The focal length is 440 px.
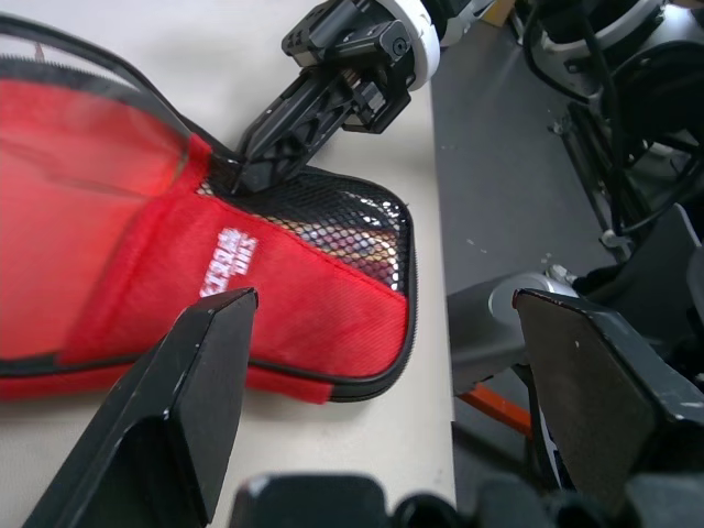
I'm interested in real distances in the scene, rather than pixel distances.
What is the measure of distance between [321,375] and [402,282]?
6.6cm

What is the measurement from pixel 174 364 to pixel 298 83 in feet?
0.600

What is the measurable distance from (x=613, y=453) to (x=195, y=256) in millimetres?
159

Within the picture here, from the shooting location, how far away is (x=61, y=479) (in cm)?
5.4

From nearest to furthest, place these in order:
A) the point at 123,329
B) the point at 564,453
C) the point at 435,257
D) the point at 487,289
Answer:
the point at 564,453, the point at 123,329, the point at 435,257, the point at 487,289

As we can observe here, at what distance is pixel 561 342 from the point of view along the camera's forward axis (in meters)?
0.085

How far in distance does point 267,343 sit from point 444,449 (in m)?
0.094

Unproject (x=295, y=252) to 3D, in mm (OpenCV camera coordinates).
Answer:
(-28, -5, 198)

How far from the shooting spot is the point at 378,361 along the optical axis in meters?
0.186

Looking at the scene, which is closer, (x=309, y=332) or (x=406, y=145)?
(x=309, y=332)

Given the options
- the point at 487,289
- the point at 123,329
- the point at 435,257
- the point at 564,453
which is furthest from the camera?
the point at 487,289

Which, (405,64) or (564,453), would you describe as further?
(405,64)

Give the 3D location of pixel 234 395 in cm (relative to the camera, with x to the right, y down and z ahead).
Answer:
(-2.4, 2.6, 8.6)

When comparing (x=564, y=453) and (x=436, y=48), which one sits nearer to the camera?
(x=564, y=453)

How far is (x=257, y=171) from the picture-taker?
21.1cm

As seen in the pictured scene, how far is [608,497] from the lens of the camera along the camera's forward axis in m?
0.069

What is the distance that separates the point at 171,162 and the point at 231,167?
30 millimetres

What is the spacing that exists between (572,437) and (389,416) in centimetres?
12.4

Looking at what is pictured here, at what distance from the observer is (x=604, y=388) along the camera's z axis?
0.071 meters

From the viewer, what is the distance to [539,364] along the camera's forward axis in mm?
95

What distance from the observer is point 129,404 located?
0.061m

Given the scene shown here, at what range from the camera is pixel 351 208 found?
23.4cm

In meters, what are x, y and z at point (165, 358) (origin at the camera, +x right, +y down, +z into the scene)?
(-0.030, 0.015, 0.068)
